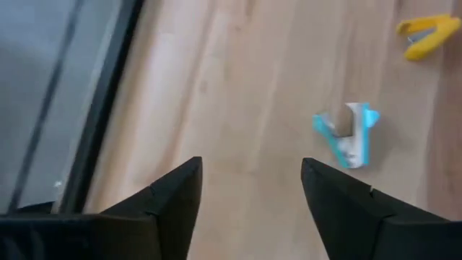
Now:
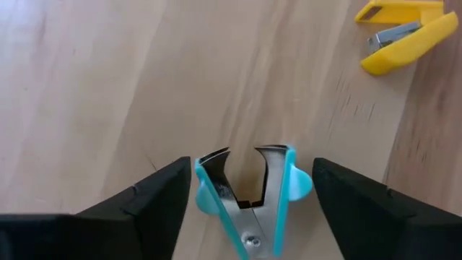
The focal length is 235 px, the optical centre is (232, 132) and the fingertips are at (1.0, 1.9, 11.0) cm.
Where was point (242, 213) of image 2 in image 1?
[342, 140]
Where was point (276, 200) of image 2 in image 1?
[359, 130]
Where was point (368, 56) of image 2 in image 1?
[406, 51]
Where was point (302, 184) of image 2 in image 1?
[374, 118]
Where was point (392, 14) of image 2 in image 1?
[417, 25]
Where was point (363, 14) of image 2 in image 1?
[400, 29]
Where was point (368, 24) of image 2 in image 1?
[405, 33]
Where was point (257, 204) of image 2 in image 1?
[349, 136]
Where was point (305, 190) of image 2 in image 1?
[376, 120]
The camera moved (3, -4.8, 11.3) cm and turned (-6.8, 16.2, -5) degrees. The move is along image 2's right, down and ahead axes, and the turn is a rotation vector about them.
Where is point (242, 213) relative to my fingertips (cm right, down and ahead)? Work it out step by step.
Match in image 1: (342, 140)
Lens distortion: small
Without the rotation = (342, 140) rotated by (6.8, -16.2, 5) degrees = (269, 118)
Disparity in y = 118 − 213 = -95 px
Pixels from centre = 118 − 132 = -14 px
Depth = (focal length × move down − pixels from centre × move ahead) / disparity = (235 × (-4.8) − (-14) × 11.3) / (-95) = (-1128 − (-158.2)) / (-95) = -969.8 / (-95) = 10.2 cm
Right of the camera = (x − centre x) × depth / focal length = (242 − 232) × 10.2 / 235 = 0.4 cm
Down from the camera = (y − centre y) × depth / focal length = (213 − 132) × 10.2 / 235 = 3.5 cm
From the fingertips = (right, down, depth) − fingertips = (0.4, 3.5, 10.2) − (1.0, 1.9, 11.0) = (-0.6, 1.6, -0.8) cm
Between the fingers? maybe
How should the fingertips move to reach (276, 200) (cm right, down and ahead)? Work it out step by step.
Match in image 1: (359, 130)
Lens distortion: small
Without the rotation = (359, 130) rotated by (6.8, -16.2, 5) degrees = (284, 111)
Disparity in y = 111 − 200 = -89 px
Pixels from centre = 111 − 132 = -21 px
Depth = (focal length × move down − pixels from centre × move ahead) / disparity = (235 × (-4.8) − (-21) × 11.3) / (-89) = (-1128 − (-237.3)) / (-89) = -890.7 / (-89) = 10.0 cm
Right of the camera = (x − centre x) × depth / focal length = (276 − 232) × 10.0 / 235 = 1.9 cm
Down from the camera = (y − centre y) × depth / focal length = (200 − 132) × 10.0 / 235 = 2.9 cm
From the fingertips = (right, down, depth) − fingertips = (1.9, 2.9, 10.0) − (1.0, 1.9, 11.0) = (0.9, 1.0, -1.0) cm
Between the fingers? yes
